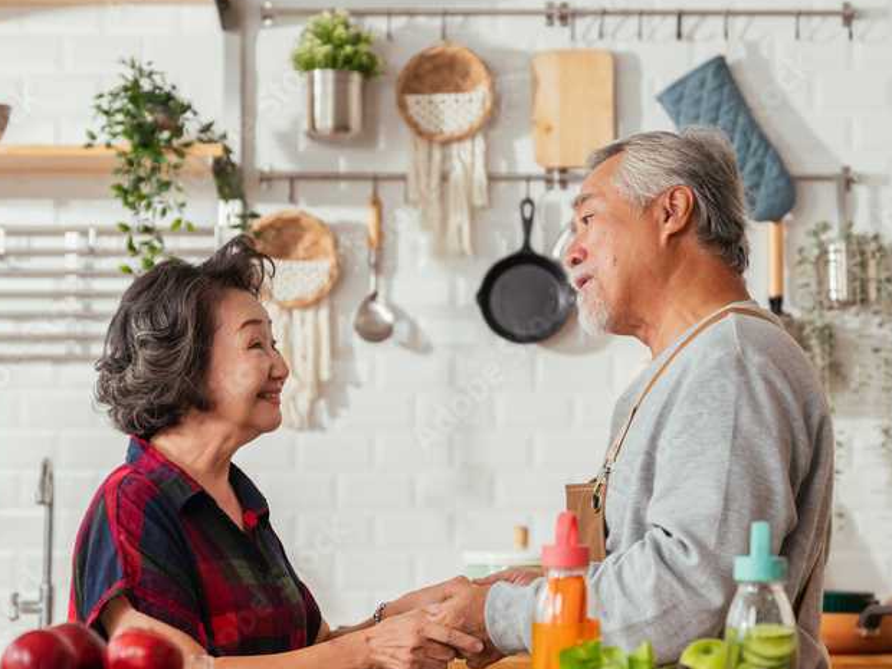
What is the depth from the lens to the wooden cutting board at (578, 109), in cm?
381.2
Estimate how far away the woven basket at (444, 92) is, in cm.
381.1
